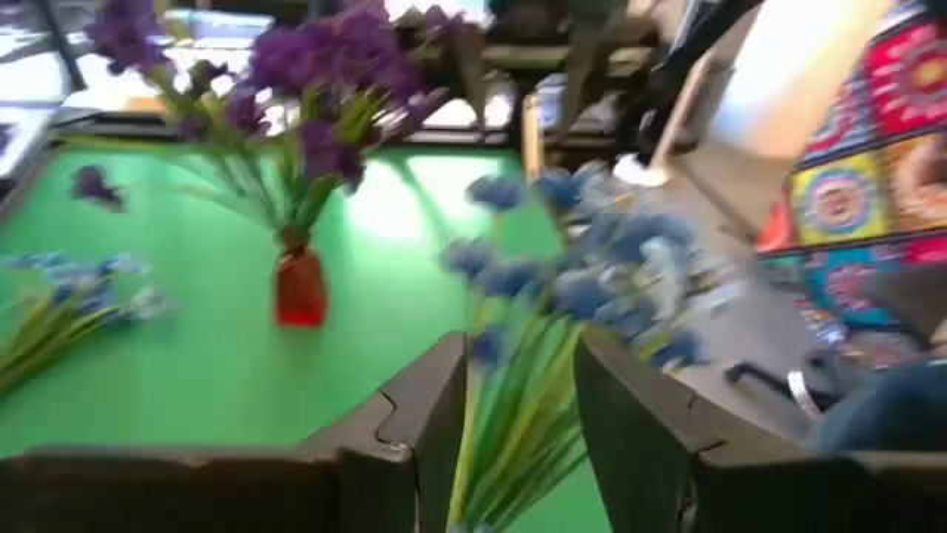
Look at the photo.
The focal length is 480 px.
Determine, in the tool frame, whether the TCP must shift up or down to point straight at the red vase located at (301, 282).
down
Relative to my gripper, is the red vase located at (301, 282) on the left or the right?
left
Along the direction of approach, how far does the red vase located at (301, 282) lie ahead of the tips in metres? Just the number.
0.360
